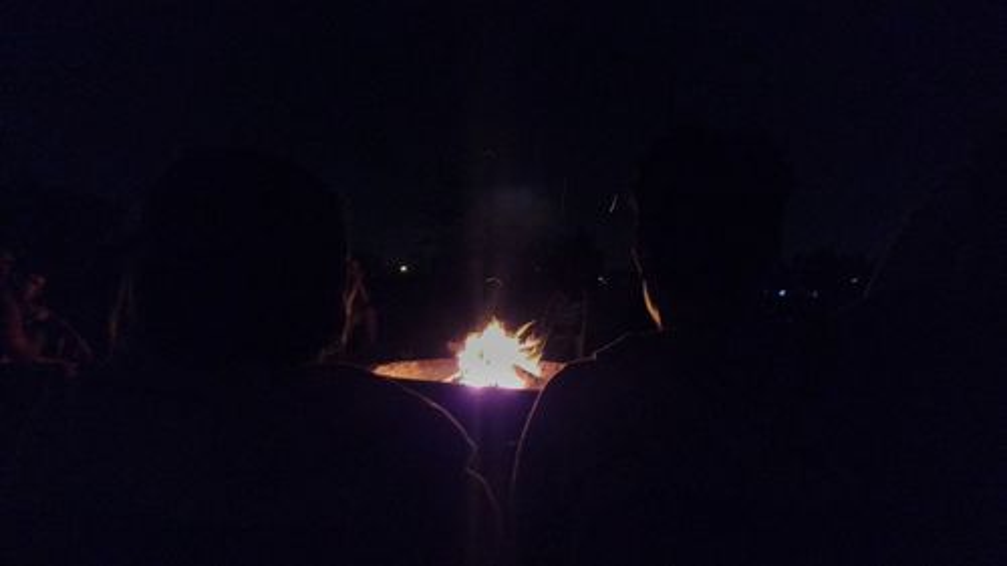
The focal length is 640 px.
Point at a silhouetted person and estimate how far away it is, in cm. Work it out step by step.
Pixel: (49, 327)
Edges: (21, 283), (75, 363)
Size in the image = √((75 − 21)² + (363 − 283)²) = 97 px
Physical size ≈ 65.0 cm
Depth = focal length × physical size / size in the image = 640 × 65.0 / 97 = 428.9 cm
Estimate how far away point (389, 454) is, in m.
1.716
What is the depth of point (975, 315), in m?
1.712
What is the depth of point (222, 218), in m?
1.747
